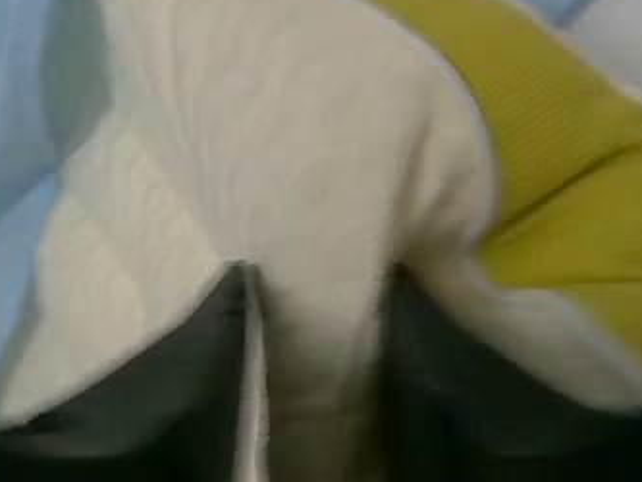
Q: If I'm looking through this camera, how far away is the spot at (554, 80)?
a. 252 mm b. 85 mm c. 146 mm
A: c
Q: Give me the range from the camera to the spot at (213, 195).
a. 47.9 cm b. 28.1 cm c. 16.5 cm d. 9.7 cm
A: c
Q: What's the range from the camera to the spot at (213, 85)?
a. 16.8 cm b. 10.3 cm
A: a
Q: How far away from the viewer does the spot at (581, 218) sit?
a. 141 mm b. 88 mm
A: a
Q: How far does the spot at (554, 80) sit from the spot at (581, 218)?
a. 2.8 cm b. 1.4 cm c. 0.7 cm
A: a
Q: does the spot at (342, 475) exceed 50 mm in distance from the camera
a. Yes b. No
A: a
